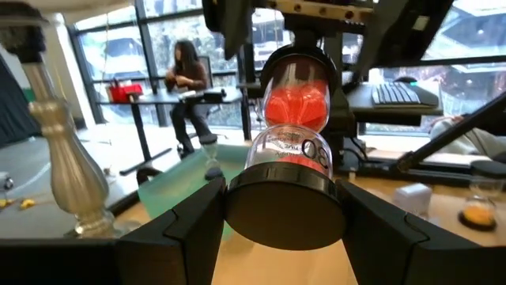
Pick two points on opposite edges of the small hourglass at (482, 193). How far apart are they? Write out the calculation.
True span ≈ 10.7 cm
Edge pixels: (475, 229), (490, 160)
Span in the image = √((490 - 475)² + (229 - 160)²) = 71 px
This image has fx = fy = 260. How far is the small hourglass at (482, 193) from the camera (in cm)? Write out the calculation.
Depth = focal length · true span / span in the image = 260 · 10.7 / 71 = 39.2 cm
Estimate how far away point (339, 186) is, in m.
0.10
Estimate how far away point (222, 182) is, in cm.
10.0
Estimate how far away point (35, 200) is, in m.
2.37
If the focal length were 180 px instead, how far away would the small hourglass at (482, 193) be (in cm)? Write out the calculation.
Depth = focal length · true span / span in the image = 180 · 10.7 / 71 = 27.1 cm
